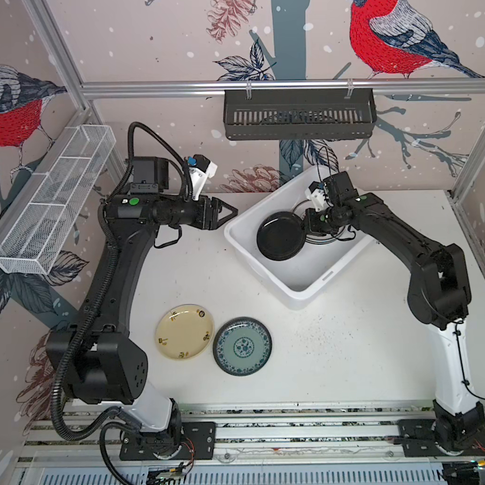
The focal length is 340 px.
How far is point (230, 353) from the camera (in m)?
0.87
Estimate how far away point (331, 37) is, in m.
0.88
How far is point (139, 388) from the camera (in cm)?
48.3
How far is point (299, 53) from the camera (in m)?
0.91
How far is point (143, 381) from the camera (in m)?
0.50
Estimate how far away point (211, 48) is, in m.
0.88
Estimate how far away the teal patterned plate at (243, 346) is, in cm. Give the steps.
Opposite edges: (222, 325), (264, 367)
True size ≈ 15.4 cm
Size in pixels = √((264 − 222)² + (367 − 325)²) = 59 px
Depth = focal length × true size / size in pixels = 340 × 15.4 / 59 = 88.7 cm
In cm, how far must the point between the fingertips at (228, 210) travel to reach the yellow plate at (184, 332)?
37.0
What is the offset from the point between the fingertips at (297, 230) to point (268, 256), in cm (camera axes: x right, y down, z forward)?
-8.5, 7.5, -1.0
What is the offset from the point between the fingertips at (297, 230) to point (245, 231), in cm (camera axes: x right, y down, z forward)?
-15.3, 0.4, 1.5
